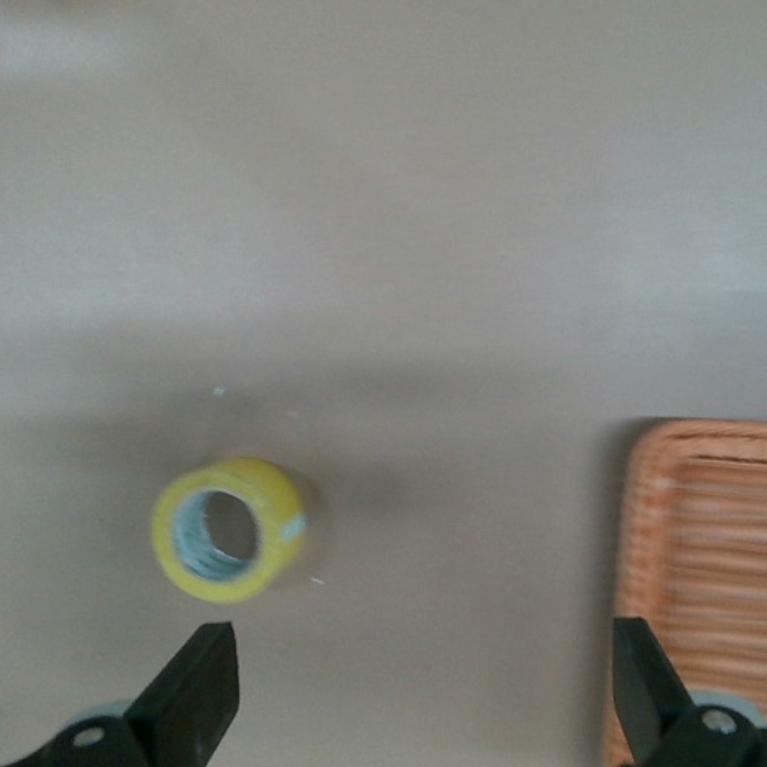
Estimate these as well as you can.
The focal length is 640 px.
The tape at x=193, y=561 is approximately 11.6 centimetres in width.
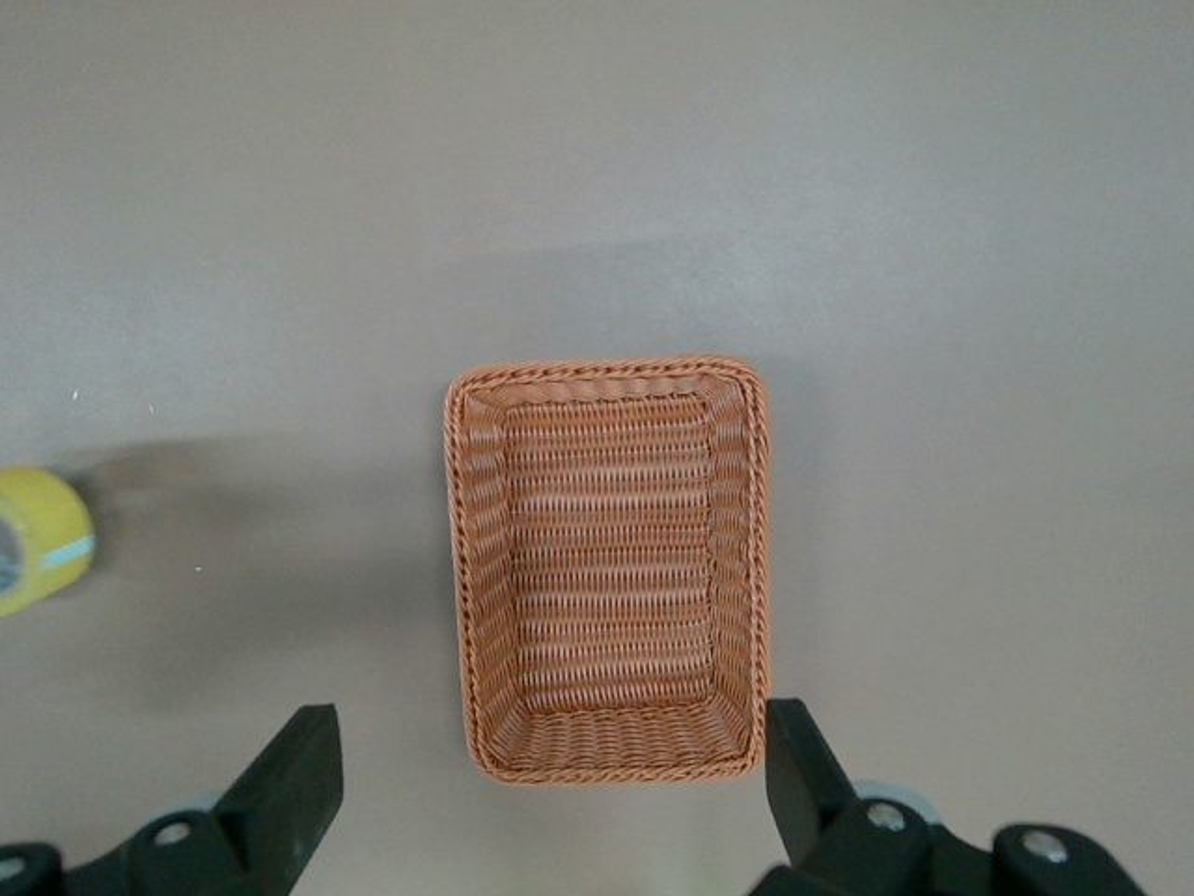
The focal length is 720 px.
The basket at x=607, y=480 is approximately 24.0 centimetres in width.
